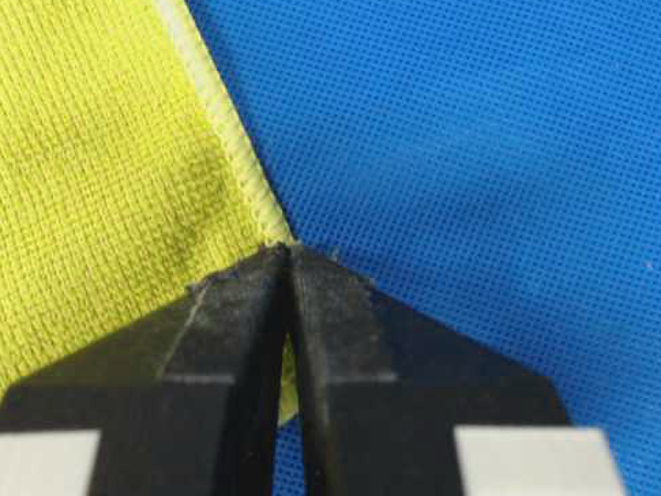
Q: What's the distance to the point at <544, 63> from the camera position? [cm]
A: roughly 16.3 cm
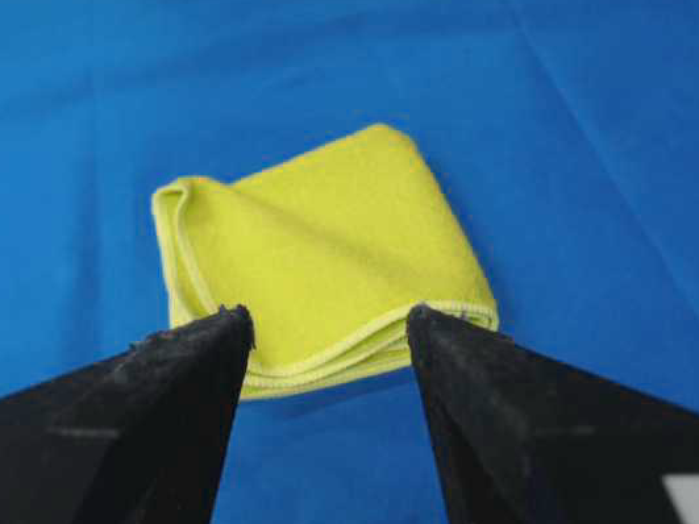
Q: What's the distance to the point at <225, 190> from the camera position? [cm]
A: roughly 44.7 cm
